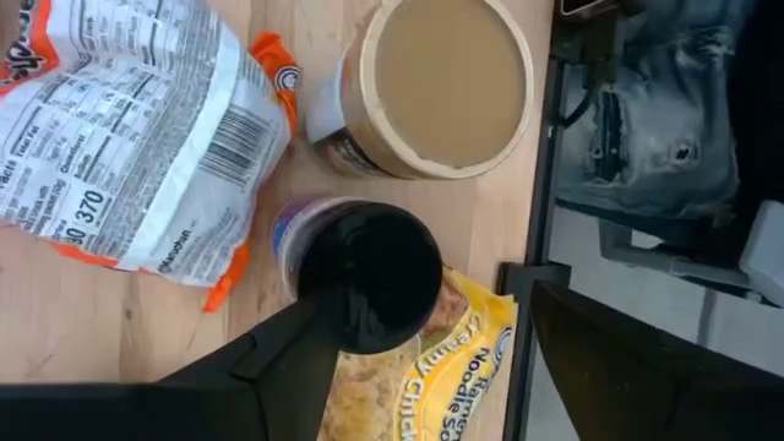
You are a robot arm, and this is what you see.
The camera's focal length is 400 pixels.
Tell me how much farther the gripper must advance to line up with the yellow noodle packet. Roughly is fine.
6 cm
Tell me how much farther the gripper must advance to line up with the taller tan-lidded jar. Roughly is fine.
1 cm
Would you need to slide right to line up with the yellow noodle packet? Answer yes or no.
yes
